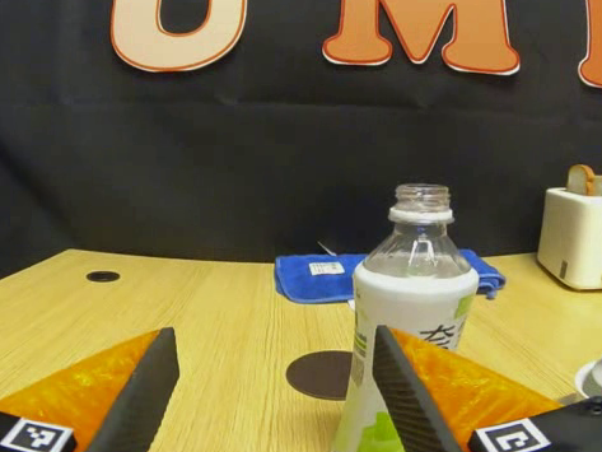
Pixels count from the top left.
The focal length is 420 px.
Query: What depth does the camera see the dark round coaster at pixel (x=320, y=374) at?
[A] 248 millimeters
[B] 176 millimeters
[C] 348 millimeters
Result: [C]
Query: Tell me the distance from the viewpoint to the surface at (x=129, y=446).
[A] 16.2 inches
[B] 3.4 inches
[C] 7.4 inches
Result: [B]
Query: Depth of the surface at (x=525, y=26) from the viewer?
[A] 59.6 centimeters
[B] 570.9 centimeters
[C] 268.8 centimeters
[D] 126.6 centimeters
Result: [A]
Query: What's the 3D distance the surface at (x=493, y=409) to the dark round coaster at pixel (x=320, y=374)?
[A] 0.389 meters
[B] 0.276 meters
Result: [B]
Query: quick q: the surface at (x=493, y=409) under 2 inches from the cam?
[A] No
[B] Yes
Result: [A]
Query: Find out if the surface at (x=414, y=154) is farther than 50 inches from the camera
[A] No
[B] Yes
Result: [A]
